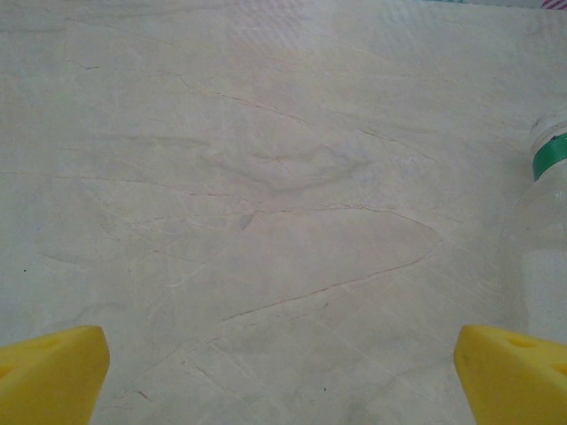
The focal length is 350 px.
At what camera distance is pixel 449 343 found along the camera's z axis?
14.8cm

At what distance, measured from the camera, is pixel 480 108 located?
25.1cm

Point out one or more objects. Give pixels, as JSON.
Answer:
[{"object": "clear green-banded bottle", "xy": [549, 230]}]

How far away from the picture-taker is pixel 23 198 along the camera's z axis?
0.179 m

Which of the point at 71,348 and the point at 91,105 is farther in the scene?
the point at 91,105

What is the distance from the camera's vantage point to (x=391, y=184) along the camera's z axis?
201 mm

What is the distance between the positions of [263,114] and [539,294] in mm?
181

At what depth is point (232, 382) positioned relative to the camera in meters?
0.134

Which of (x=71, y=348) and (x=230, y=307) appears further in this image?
(x=230, y=307)

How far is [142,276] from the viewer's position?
158mm

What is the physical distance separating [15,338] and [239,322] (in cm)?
9.0

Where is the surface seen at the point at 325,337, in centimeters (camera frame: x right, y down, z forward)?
(2.0, 5.3, 14.7)

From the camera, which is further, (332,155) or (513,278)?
(332,155)

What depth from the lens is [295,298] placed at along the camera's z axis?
0.156 meters

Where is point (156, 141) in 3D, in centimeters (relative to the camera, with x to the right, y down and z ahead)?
(-7.4, -4.4, 21.0)

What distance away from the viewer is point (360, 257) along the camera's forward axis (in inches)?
6.74

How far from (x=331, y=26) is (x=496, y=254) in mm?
241

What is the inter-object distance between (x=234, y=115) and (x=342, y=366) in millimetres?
164
